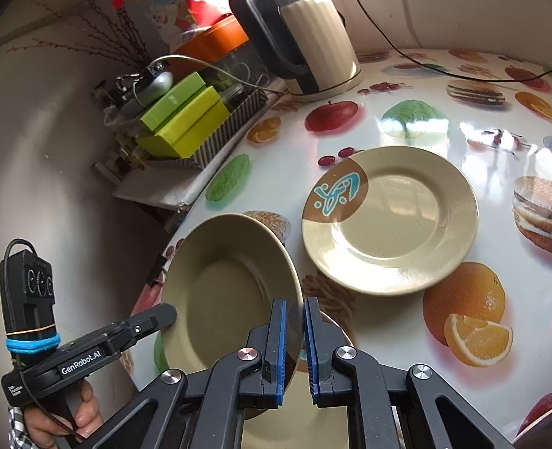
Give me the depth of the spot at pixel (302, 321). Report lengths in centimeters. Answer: approximately 11.7 centimeters
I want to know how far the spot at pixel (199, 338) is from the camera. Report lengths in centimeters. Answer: approximately 16.0 centimeters
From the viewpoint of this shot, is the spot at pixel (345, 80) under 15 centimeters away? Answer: nope
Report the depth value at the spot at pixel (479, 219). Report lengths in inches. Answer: approximately 5.7 inches
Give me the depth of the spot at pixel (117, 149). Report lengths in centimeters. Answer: approximately 81.4 centimeters
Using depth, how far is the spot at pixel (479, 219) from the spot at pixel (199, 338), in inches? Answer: approximately 9.4 inches
